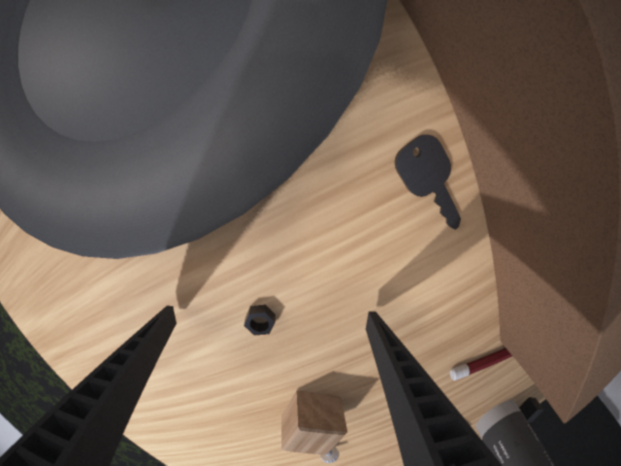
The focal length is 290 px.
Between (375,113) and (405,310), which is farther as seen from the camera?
(405,310)

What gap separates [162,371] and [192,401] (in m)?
0.031

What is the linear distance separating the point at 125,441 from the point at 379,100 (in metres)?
2.542

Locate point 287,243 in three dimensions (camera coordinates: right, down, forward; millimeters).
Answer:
(-9, 4, 121)

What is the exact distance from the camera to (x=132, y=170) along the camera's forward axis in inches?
3.73

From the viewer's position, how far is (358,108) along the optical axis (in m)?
0.104

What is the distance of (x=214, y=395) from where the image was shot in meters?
0.152

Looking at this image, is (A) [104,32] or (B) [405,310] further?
(B) [405,310]

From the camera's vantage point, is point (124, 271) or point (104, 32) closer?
point (104, 32)

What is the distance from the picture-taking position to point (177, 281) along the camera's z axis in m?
0.123

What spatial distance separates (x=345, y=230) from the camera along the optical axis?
0.121 metres

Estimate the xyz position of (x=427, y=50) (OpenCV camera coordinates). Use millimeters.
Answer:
(50, -74, 97)

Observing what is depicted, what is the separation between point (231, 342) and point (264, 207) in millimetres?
73

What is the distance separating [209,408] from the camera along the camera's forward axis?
0.512ft

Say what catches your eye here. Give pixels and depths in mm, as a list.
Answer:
- cube (312, 423): 132 mm
- box (570, 172): 58 mm
- key (428, 174): 112 mm
- bolt (331, 455): 171 mm
- nut (257, 325): 131 mm
- pencil (479, 364): 155 mm

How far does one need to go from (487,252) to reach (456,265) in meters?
0.020

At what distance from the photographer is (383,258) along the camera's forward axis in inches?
5.00

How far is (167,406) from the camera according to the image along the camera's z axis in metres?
0.155
